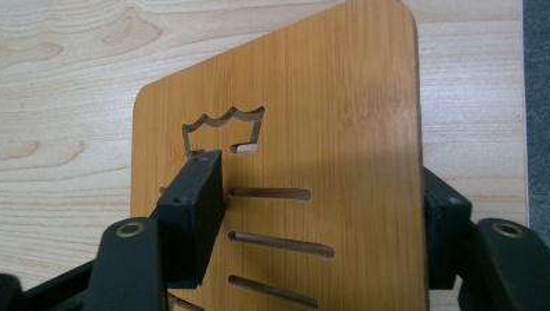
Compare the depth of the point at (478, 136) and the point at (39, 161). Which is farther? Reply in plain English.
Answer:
Comparing the point at (478, 136) with the point at (39, 161), the object at greater depth is the point at (39, 161).
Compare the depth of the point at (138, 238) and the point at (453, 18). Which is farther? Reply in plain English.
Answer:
Comparing the point at (138, 238) with the point at (453, 18), the object at greater depth is the point at (453, 18).
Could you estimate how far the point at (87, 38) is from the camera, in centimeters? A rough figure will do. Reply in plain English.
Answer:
Along the camera's viewing axis, the point at (87, 38) is 17 cm out.
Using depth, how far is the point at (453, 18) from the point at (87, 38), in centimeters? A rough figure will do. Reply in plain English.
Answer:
The segment joining the point at (453, 18) and the point at (87, 38) has a length of 19 cm.
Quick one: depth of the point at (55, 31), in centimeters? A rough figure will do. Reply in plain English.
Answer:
Relative to the camera, the point at (55, 31) sits at a depth of 18 cm.
